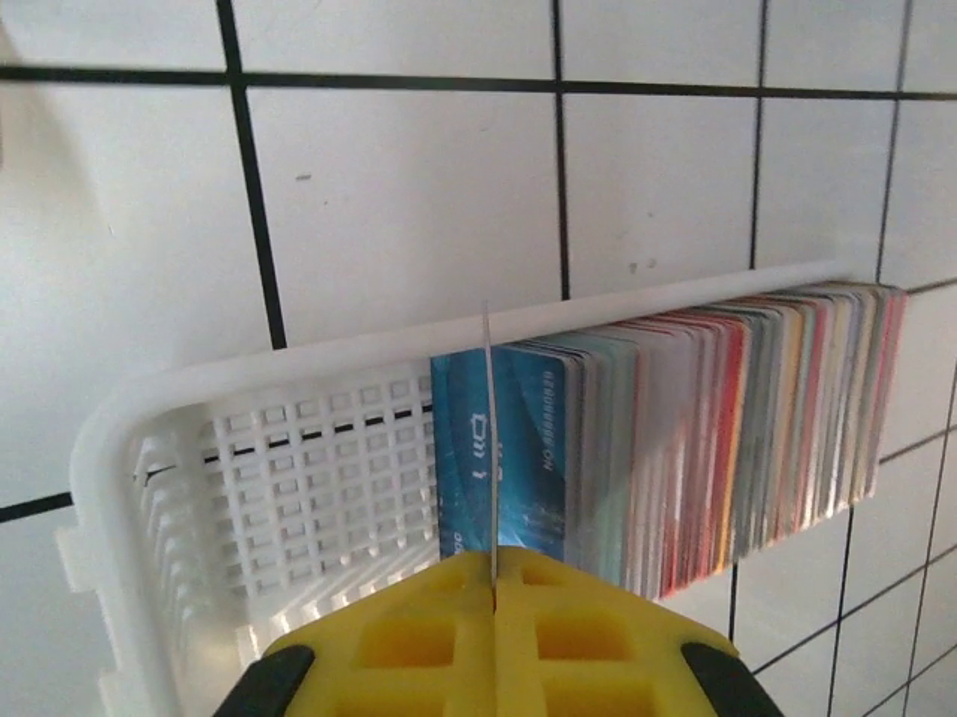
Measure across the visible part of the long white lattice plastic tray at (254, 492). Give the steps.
Physical size ≈ 10.1 cm
Edge pixels: (64, 565), (433, 497)
Apparent size = √((433 - 64)² + (565 - 497)²) = 375 px
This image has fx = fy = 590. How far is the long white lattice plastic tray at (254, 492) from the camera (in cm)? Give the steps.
Depth = focal length · physical size / apparent size = 590 · 10.1 / 375 = 15.9 cm
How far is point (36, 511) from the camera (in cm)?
14.7
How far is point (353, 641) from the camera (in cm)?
6.5
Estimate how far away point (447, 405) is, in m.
0.186
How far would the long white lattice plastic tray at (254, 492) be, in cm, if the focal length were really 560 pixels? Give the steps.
Depth = focal length · physical size / apparent size = 560 · 10.1 / 375 = 15.1 cm
